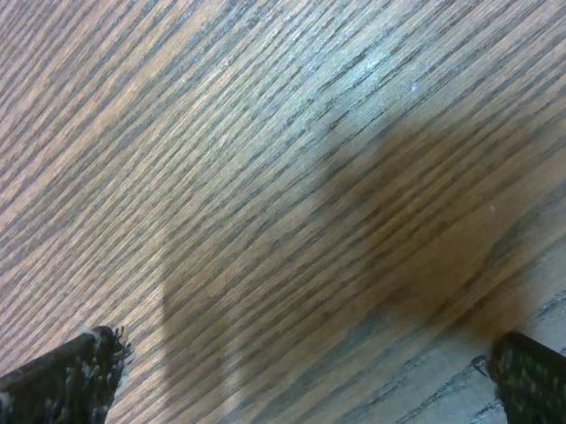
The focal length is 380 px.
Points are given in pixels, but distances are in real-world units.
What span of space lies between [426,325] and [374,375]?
0.069ft

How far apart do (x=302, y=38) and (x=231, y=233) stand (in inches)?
2.25

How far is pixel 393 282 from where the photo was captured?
100 millimetres

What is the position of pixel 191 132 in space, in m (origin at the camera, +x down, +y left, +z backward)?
(-0.023, 0.026, -0.113)

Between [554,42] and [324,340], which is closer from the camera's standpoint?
[554,42]

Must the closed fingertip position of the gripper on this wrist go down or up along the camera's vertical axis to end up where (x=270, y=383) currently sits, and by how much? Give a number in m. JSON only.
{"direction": "down", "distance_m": 0.018}

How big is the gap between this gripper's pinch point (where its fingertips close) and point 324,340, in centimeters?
1.5

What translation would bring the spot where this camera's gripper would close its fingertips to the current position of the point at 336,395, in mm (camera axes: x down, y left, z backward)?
(19, -8, -16)

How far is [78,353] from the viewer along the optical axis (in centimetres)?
8.2

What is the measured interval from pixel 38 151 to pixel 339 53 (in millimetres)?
102

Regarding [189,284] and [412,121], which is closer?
[412,121]

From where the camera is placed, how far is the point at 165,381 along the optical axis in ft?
0.422

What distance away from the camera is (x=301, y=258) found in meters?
0.108

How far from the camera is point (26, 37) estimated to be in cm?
12.6

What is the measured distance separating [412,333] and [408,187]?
4.0 centimetres

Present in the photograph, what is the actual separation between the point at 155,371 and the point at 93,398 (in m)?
0.046

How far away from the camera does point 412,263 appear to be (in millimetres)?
98

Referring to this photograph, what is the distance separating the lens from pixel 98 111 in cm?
12.2

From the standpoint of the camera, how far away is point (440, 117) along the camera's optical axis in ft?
0.298

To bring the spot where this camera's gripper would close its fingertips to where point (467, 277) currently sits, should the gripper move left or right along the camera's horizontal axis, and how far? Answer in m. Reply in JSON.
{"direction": "right", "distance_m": 0.040}

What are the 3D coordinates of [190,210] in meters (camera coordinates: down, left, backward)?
(-0.001, 0.027, -0.117)

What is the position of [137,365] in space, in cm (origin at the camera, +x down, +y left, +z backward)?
(5.1, 4.8, -13.1)

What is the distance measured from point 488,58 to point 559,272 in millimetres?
54

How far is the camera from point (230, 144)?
0.109 meters

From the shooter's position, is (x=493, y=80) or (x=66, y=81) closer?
(x=493, y=80)
